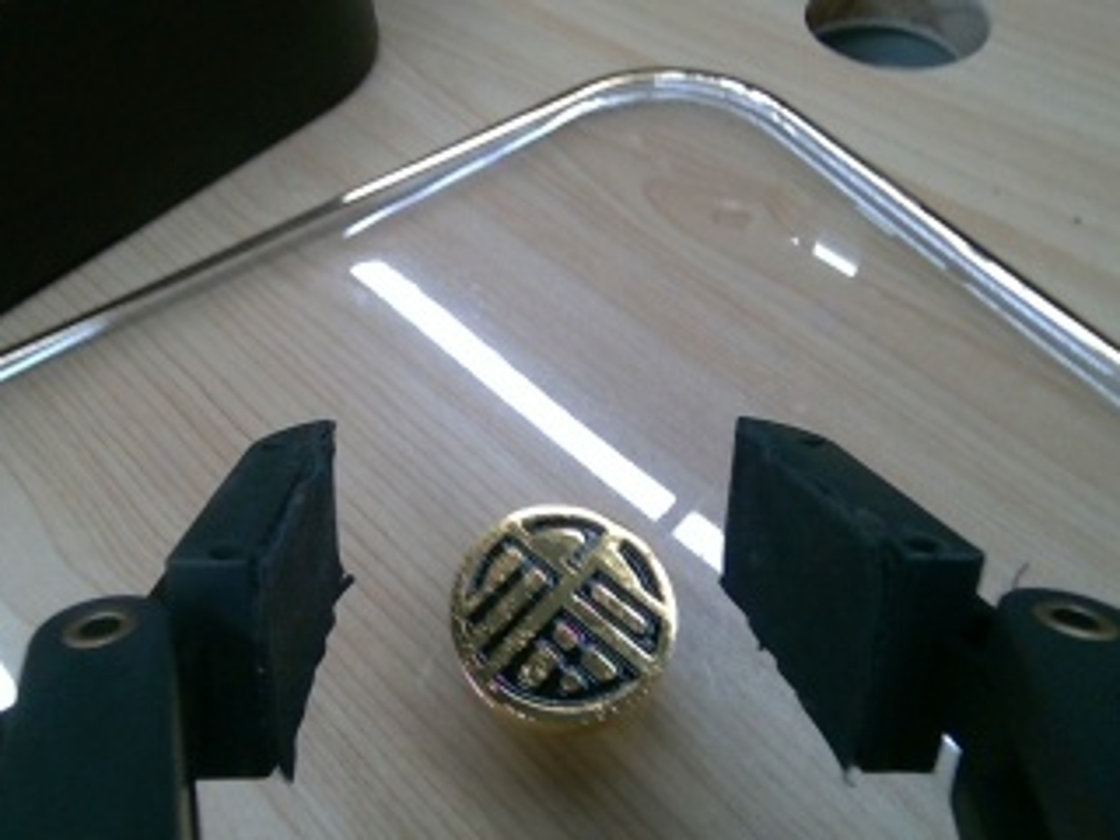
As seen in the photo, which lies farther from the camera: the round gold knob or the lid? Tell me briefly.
I'd go with the lid.
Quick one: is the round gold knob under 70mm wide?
Yes.
